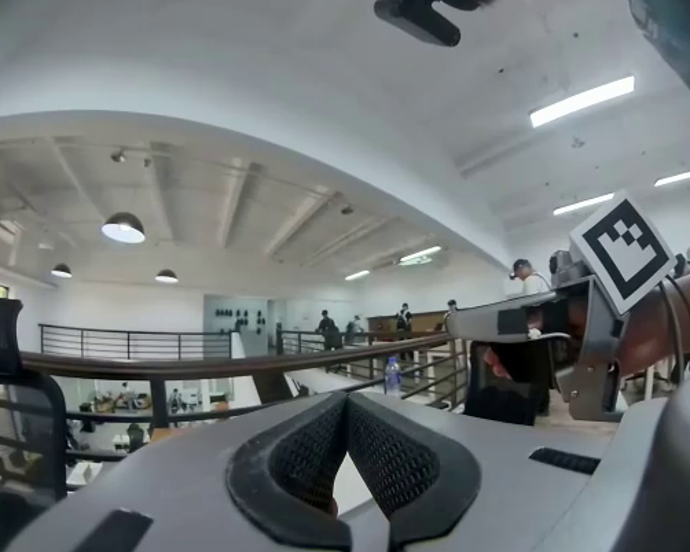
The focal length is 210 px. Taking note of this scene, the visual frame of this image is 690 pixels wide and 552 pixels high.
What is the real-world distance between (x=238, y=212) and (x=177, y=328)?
11.391ft

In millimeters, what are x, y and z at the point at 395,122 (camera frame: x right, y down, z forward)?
(578, -1778, 2097)

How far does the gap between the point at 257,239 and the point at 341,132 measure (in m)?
4.826

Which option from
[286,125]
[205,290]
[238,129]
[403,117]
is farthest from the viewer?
[205,290]

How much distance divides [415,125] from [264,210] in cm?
346.9

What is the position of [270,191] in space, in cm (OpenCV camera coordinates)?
(-145.7, -167.8, 382.6)

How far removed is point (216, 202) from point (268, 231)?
1600mm

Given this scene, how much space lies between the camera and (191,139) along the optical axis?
0.906 meters

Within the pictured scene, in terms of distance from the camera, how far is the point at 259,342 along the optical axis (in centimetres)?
569.1

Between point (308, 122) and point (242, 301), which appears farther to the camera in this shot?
point (242, 301)

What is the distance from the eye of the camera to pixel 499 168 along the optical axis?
2.872 metres

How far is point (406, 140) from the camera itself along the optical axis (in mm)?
2143

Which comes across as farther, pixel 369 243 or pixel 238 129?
pixel 369 243

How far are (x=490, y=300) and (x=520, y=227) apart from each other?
6.874 feet

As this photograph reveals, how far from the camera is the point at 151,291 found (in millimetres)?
4252

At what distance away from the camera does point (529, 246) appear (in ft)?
13.562

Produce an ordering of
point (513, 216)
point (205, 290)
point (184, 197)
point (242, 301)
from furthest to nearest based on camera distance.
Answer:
point (242, 301)
point (205, 290)
point (513, 216)
point (184, 197)

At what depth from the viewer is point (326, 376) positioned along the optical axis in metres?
3.844

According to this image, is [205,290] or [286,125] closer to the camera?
[286,125]

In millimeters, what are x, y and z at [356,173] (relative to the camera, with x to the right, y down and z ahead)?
(87, -754, 1454)

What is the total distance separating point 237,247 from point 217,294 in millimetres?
1495

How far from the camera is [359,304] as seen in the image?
6991 millimetres

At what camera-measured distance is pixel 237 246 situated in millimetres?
5748
